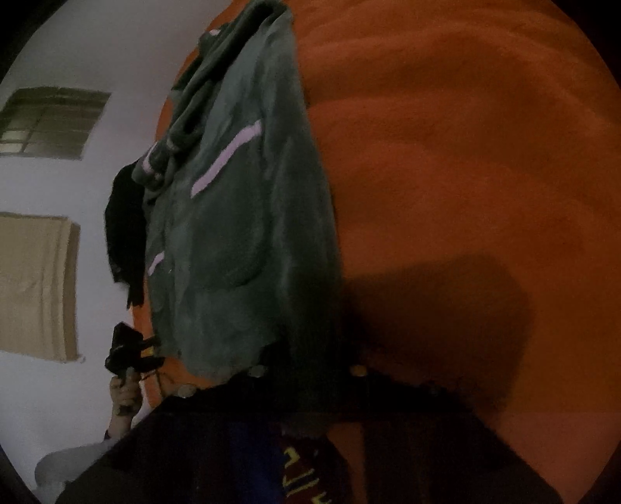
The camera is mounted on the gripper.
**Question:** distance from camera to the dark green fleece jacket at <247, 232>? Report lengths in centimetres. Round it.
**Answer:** 16 centimetres.

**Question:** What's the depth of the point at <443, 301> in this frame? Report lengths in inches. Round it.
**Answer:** 3 inches.

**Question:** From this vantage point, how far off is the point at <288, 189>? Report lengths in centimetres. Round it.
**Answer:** 13 centimetres.

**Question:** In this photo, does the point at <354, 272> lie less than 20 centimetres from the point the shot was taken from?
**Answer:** Yes.

